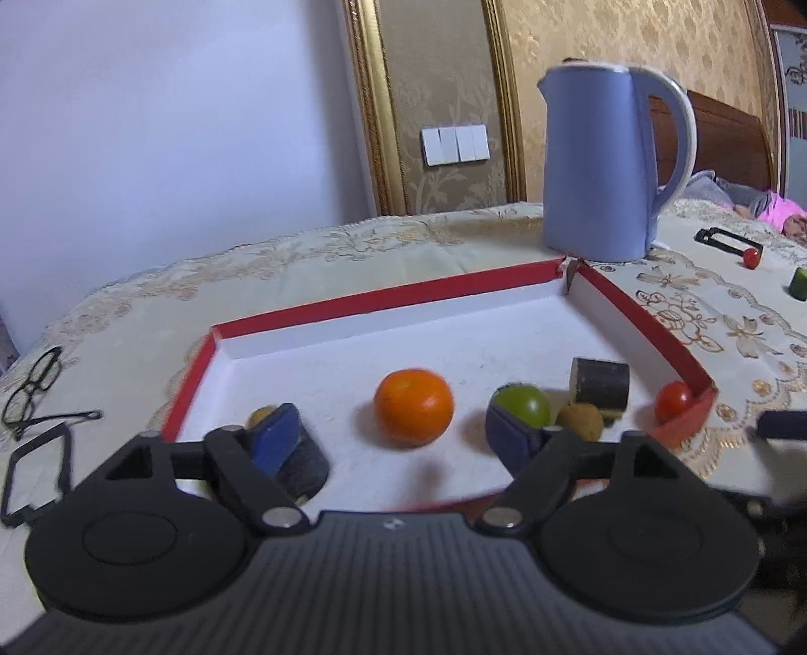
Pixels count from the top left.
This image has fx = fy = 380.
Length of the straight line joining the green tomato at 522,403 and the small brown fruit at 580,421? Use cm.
3.2 centimeters
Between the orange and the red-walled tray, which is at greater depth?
The red-walled tray
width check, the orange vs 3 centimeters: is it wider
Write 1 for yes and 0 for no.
1
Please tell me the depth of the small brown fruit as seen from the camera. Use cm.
16.5 centimeters
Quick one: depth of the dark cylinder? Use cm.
17.6 centimeters
